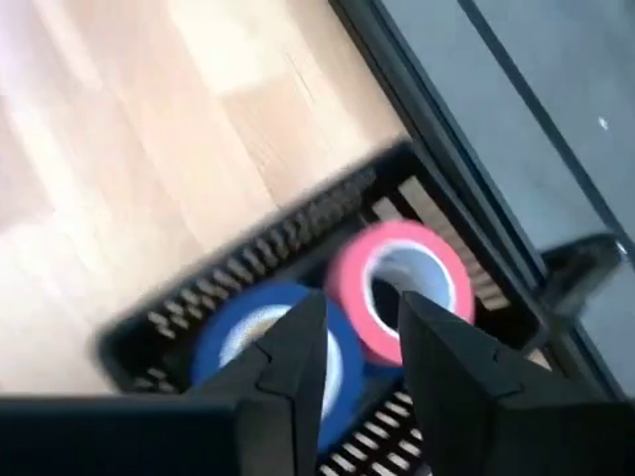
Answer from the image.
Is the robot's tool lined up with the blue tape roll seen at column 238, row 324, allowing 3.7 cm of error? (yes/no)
No
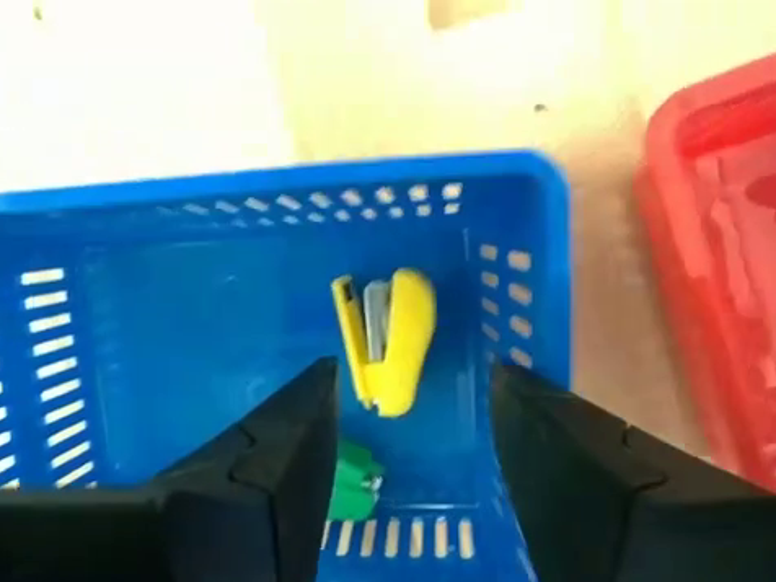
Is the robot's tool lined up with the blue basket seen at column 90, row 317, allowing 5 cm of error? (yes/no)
No
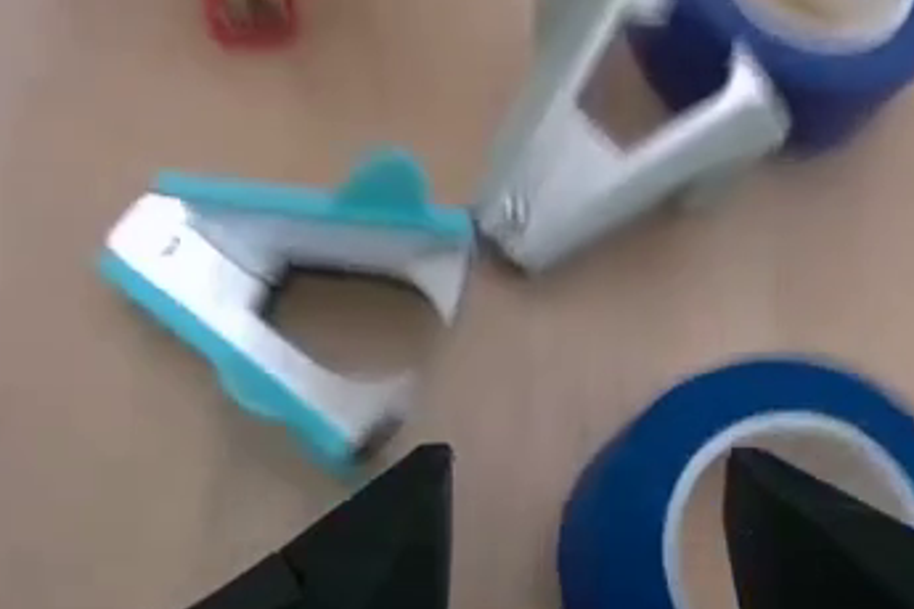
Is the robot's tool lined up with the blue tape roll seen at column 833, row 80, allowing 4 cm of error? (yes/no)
No
